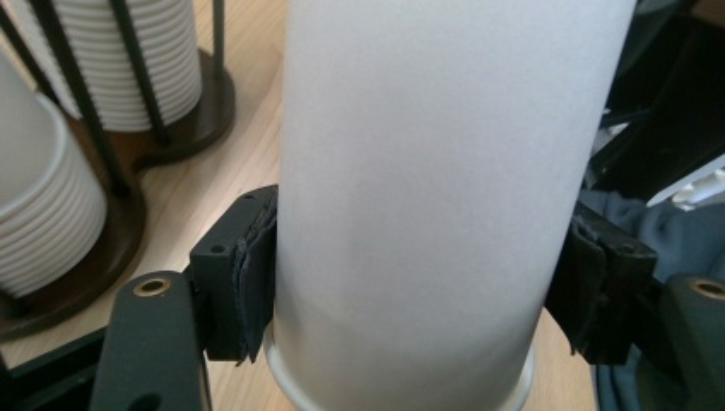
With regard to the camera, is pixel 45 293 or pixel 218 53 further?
pixel 218 53

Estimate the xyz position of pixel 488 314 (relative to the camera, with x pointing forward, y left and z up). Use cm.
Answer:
(6.7, -2.3, -2.0)

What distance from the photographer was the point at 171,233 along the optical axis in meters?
0.193

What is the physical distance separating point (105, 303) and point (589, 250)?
0.624 feet

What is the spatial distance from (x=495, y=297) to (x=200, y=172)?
19.6 cm

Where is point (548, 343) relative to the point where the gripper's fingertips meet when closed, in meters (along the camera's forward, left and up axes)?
(0.100, -0.098, -0.072)

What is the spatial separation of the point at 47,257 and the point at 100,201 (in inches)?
1.35

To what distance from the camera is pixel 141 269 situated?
0.179 metres

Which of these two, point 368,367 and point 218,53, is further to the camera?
point 218,53

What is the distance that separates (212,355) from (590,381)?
0.713 ft

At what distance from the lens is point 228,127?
9.40 inches

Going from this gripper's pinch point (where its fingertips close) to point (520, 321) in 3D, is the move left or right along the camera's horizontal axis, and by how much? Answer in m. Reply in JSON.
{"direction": "right", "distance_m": 0.021}

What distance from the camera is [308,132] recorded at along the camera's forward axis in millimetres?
65

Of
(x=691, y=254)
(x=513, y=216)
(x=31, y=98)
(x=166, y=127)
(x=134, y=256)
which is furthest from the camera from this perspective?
(x=691, y=254)

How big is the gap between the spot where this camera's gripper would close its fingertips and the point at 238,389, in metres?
0.109

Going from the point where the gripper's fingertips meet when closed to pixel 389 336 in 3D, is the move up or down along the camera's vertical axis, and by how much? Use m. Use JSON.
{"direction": "down", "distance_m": 0.017}

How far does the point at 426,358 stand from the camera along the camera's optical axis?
0.070 metres

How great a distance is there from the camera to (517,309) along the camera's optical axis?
70mm

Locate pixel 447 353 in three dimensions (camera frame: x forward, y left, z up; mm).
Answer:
(70, -16, -28)

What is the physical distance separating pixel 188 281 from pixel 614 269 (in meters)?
0.081

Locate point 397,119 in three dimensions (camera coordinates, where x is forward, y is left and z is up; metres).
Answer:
(0.056, -0.005, 0.013)

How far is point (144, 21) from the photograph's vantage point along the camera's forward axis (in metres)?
0.164

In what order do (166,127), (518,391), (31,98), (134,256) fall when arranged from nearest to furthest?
1. (518,391)
2. (31,98)
3. (134,256)
4. (166,127)

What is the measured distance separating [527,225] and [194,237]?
17.7 centimetres

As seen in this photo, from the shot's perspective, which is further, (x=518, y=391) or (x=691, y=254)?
(x=691, y=254)

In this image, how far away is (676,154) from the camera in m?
0.396

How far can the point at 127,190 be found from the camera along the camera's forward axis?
186 mm
